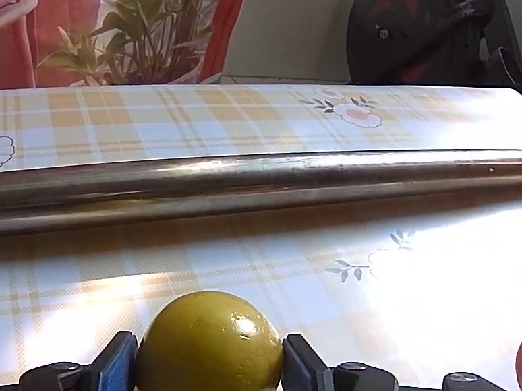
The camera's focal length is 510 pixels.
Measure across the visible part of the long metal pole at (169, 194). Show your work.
True size ≈ 2.6 cm
Opposite edges: (166, 159), (172, 217)
Apparent size = √((172 − 166)² + (217 − 159)²) = 58 px
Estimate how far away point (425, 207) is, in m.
0.29
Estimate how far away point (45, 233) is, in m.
0.22
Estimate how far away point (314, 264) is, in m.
0.24
